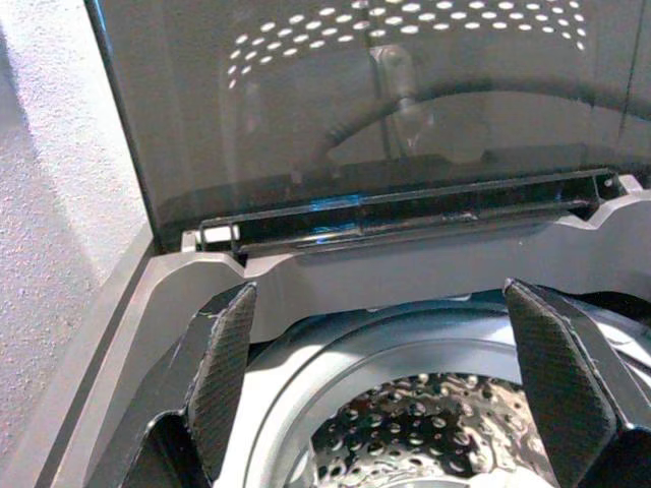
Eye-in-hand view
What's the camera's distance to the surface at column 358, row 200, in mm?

335mm

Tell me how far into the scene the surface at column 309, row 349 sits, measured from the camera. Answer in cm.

40.9cm

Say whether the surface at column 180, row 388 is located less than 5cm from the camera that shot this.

no

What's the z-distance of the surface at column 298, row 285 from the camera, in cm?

34.1cm

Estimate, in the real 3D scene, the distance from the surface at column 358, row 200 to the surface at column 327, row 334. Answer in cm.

15.6cm

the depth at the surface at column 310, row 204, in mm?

335mm

